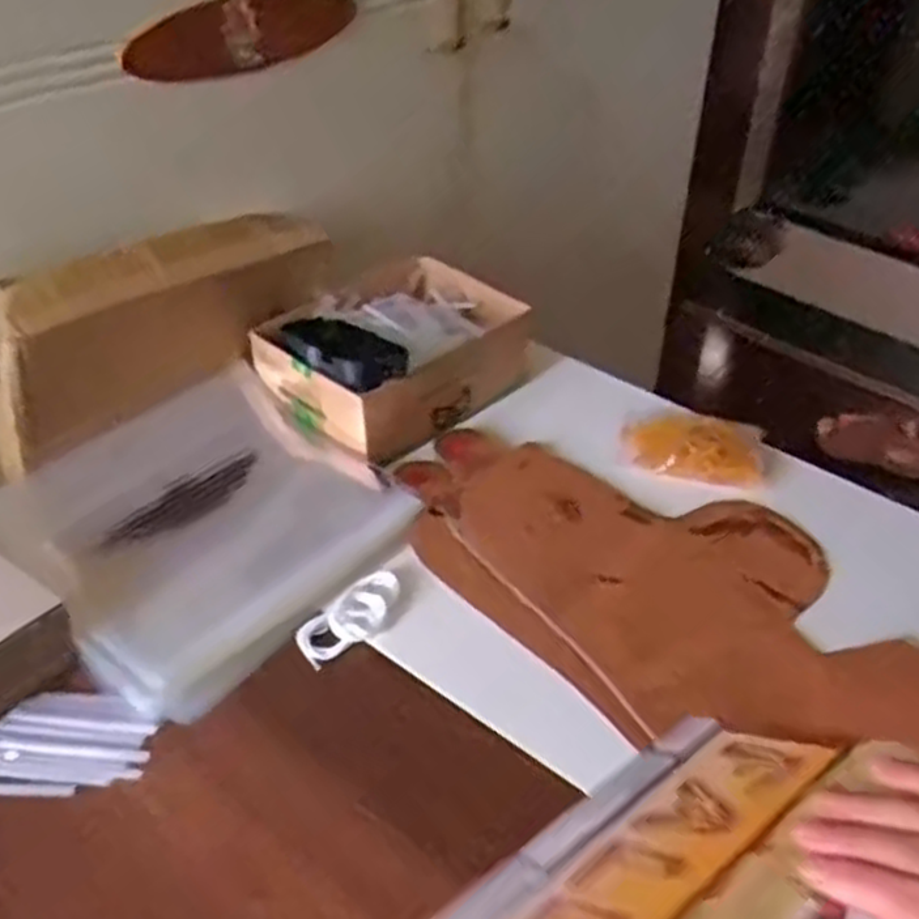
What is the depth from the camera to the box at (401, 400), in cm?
72.8
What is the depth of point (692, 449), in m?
0.688
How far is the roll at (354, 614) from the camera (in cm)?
57.1
